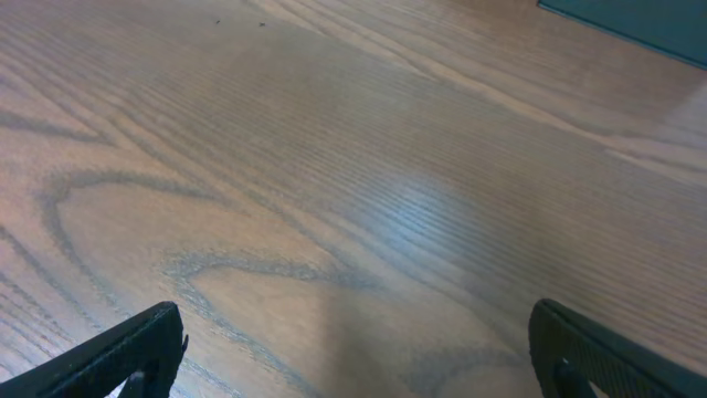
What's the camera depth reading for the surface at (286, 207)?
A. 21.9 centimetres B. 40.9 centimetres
A
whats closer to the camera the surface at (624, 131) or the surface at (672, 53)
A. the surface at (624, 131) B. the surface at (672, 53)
A
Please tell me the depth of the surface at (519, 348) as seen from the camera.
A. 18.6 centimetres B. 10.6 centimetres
A
